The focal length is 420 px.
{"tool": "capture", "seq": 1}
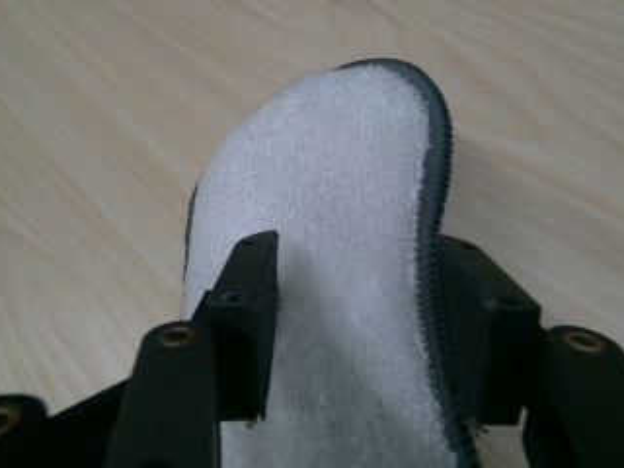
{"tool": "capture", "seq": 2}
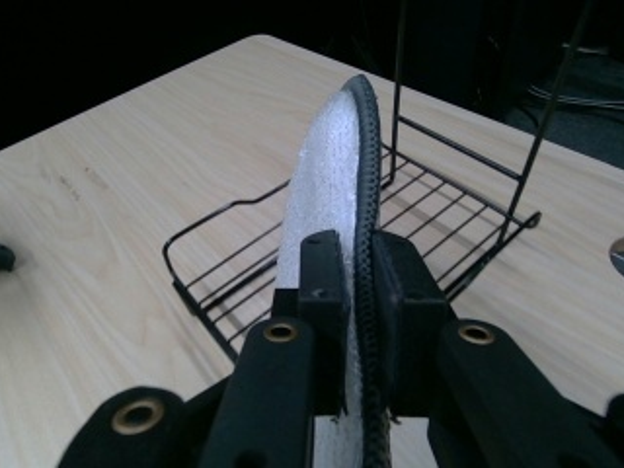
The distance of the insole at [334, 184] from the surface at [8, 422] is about 26.4 centimetres.
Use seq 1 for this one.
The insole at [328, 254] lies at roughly 11.0 centimetres from the camera.
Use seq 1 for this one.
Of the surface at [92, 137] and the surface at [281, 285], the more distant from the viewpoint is the surface at [92, 137].
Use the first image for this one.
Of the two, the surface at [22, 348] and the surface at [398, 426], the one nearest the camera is the surface at [398, 426].
